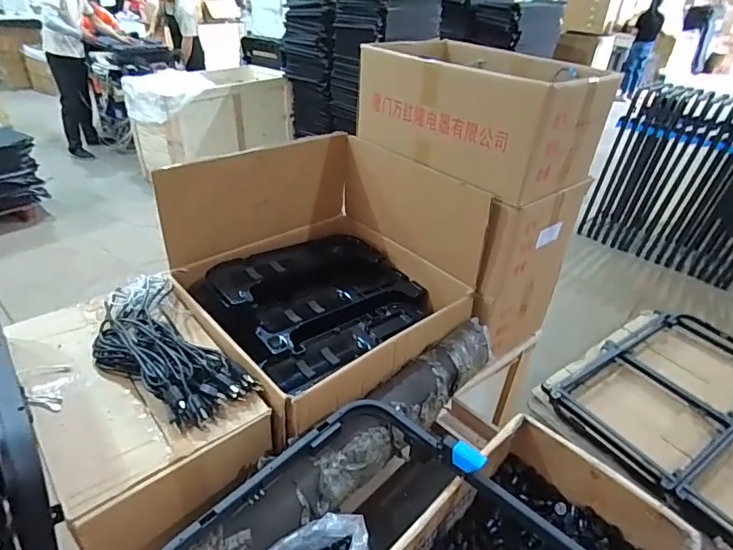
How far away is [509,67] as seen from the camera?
130.9 cm

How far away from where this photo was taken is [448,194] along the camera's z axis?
113.8 centimetres

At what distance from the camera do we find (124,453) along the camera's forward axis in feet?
2.530

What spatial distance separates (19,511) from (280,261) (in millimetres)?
749

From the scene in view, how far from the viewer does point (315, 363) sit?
1071mm

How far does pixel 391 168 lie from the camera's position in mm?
1263

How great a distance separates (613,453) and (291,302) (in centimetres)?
141.1

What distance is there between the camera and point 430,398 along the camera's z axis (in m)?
0.974

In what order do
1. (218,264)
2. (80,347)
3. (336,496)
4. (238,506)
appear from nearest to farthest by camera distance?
(238,506) → (336,496) → (80,347) → (218,264)

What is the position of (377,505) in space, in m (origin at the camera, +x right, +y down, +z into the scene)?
(0.024, 0.510, 1.022)

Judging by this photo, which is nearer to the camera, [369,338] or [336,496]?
[336,496]

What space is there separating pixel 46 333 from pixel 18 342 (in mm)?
51

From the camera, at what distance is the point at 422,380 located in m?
1.002

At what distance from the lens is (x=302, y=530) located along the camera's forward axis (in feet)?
2.480

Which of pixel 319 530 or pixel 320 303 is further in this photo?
pixel 320 303

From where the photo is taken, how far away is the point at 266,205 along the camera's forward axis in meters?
1.233

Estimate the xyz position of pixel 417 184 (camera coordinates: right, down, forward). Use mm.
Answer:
(133, -238, 1210)

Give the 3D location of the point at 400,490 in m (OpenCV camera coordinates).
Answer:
(0.076, 0.486, 1.043)

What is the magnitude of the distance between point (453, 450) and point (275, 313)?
55.2 cm

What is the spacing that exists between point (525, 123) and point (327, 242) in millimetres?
624

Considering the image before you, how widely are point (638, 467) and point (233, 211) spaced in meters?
1.673

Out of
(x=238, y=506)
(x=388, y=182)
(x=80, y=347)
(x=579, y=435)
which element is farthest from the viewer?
(x=579, y=435)

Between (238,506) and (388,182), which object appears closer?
(238,506)
